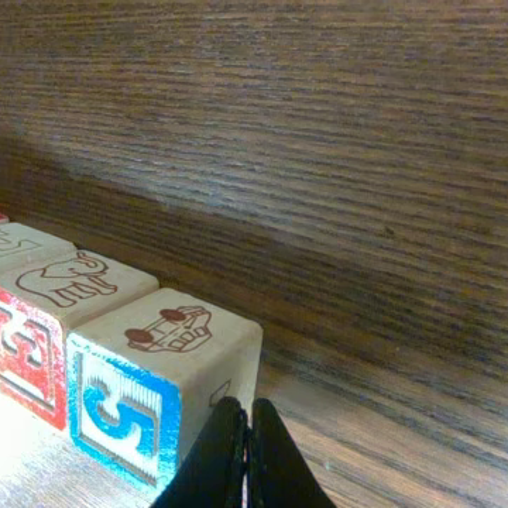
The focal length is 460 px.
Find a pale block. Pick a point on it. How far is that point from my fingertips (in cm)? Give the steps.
Where the fingertips would meet: at (241, 420), depth ≈ 9.5 cm
Pale block: at (164, 357), depth ≈ 8.8 cm
Ahead = object depth - fingertip depth = 8.8 - 9.5 = -0.7 cm
Right of the fingertips ≈ -1.5 cm
Down from the fingertips ≈ -1.5 cm
Total distance = √(ahead² + right² + down²) = √((-0.7)² + (-1.5)² + (-1.5)²) = 2.2 cm
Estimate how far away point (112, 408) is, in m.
0.091
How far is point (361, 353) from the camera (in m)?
0.095
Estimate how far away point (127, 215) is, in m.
0.120
